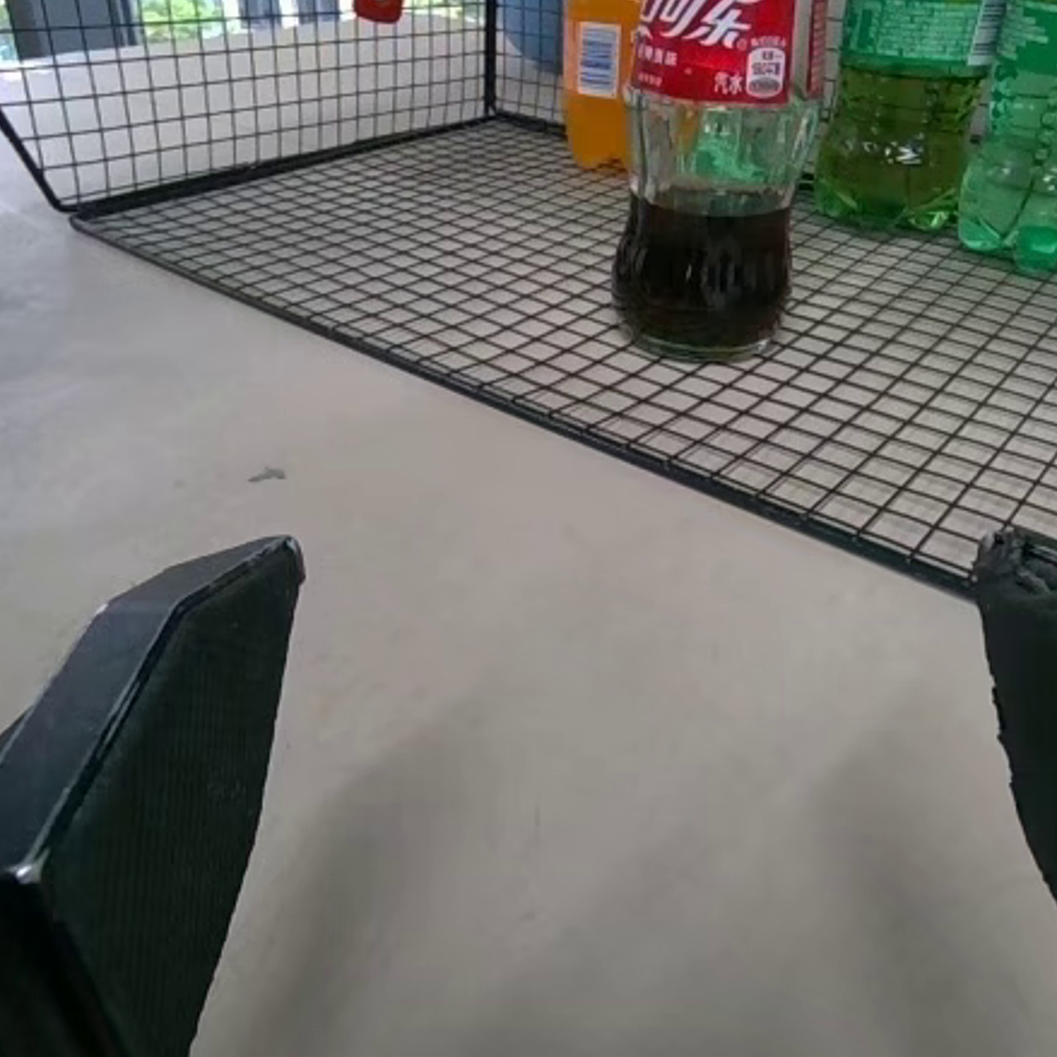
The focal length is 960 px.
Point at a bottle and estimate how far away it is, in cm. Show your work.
Position in the image: (711, 143)
Opposite edges: (630, 119), (814, 135)
Apparent size = sqrt((814 - 630)^2 + (135 - 119)^2) = 185 px
Actual size: about 5.3 cm
Depth = focal length * actual size / apparent size = 960 * 5.3 / 185 = 27.5 cm
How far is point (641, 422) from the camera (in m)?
0.26
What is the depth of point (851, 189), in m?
0.41
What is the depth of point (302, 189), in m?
0.45
